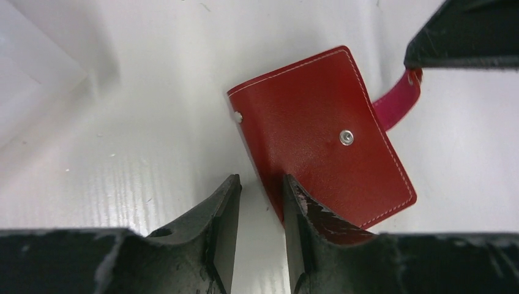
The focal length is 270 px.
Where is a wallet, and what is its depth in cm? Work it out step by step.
Position in the image: (314, 125)
Opposite edges: (314, 55), (376, 222)
Size in pixels = √((376 - 314)² + (222 - 55)²) = 178 px
True size ≈ 10.1 cm
Distance = focal length · true size / size in pixels = 270 · 10.1 / 178 = 15.3 cm
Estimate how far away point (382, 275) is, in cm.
3.5
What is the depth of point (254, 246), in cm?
14.9
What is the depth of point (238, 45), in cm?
16.1
